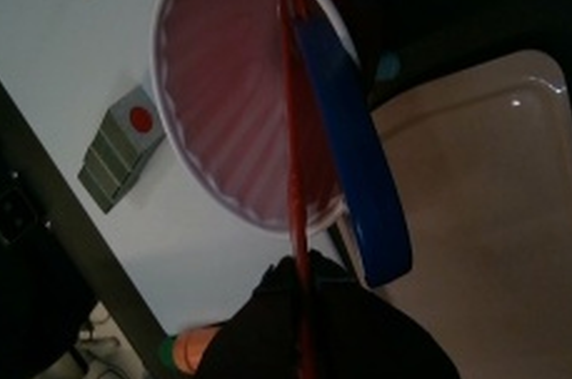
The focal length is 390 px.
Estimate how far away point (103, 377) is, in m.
2.01
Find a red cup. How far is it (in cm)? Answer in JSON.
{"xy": [223, 86], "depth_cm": 20.4}
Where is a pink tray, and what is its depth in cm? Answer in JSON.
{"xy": [500, 210], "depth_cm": 25.1}
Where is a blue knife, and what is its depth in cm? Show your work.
Location: (350, 135)
Endpoints: (332, 155), (378, 142)
Apparent size = sqrt((378 - 332)^2 + (155 - 142)^2) = 48 px
Real size ≈ 1.3 cm
Depth = focal length * real size / apparent size = 390 * 1.3 / 48 = 10.6 cm
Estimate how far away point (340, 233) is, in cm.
30.9
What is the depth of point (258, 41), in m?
0.21
